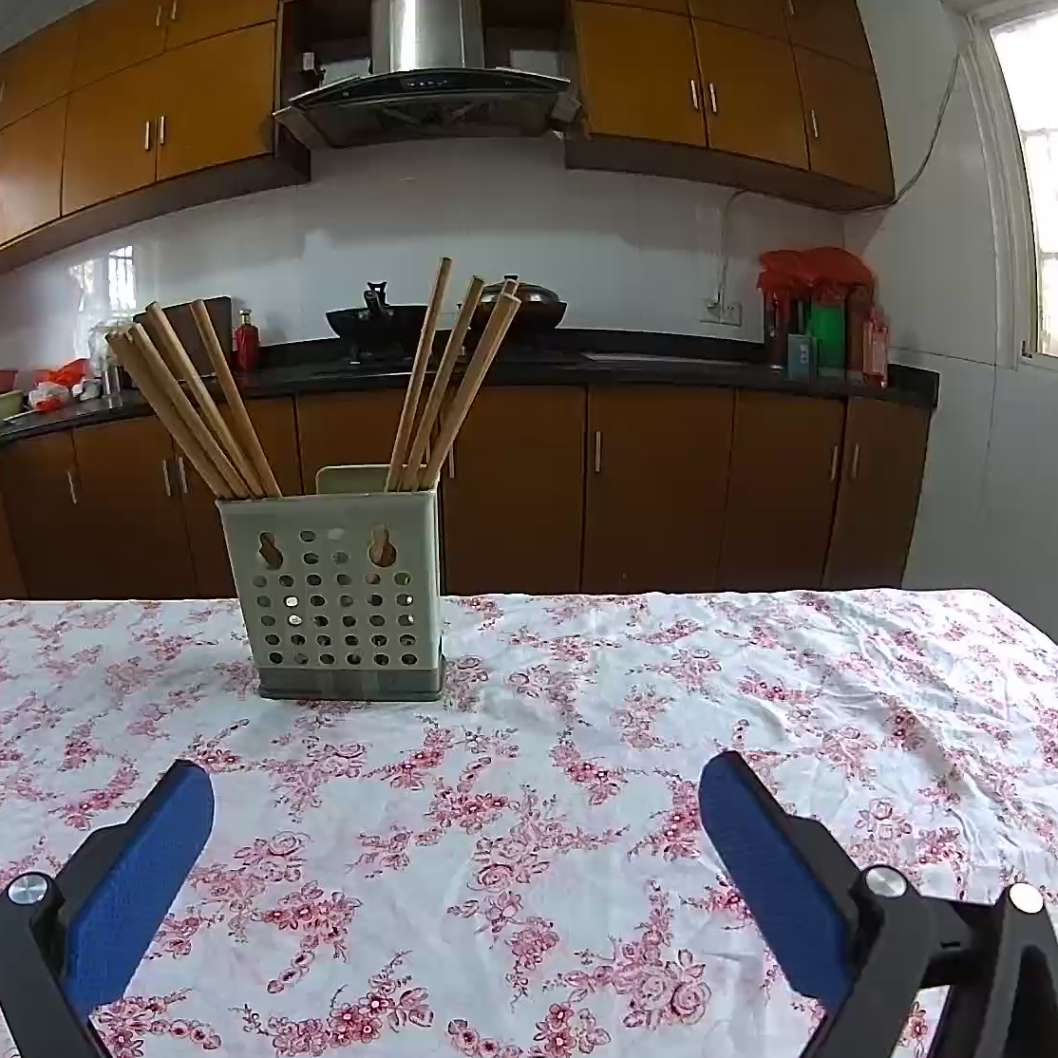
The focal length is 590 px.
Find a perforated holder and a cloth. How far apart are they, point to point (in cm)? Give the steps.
Perforated holder: at (334, 574), depth ≈ 33.8 cm
Cloth: at (456, 955), depth ≈ 20.6 cm
Difference across the image ≈ 17.4 cm
Depth difference = 33.8 - 20.6 = 13.2 cm
Straight-line distance = √(difference across the image² + depth difference²) = √(17.4² + 13.2²) = 21.8 cm
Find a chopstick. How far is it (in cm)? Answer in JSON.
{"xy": [413, 403], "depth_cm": 29.1}
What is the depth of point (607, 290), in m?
1.740
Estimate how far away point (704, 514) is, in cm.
148.9
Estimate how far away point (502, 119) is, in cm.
136.8
